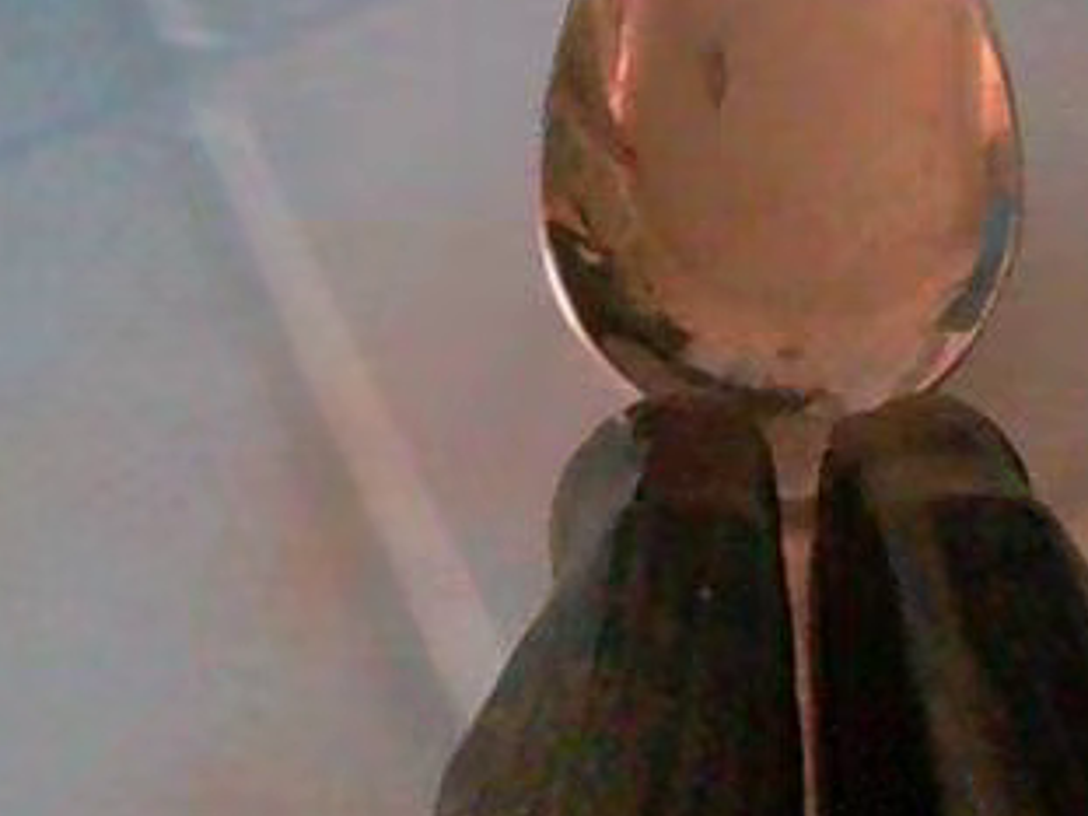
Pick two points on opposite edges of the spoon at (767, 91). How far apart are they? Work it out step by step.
Actual span: about 4.1 cm
Edge pixels: (550, 70), (1017, 116)
Span in the image = sqrt((1017 - 550)^2 + (116 - 70)^2) = 469 px
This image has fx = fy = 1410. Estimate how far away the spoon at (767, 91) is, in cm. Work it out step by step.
Distance = focal length * actual span / span in the image = 1410 * 4.1 / 469 = 12.3 cm
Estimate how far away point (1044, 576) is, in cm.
7.1
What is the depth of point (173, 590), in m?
0.117
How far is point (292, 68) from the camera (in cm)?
17.0
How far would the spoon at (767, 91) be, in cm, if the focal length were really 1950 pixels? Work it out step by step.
Distance = focal length * actual span / span in the image = 1950 * 4.1 / 469 = 17.0 cm
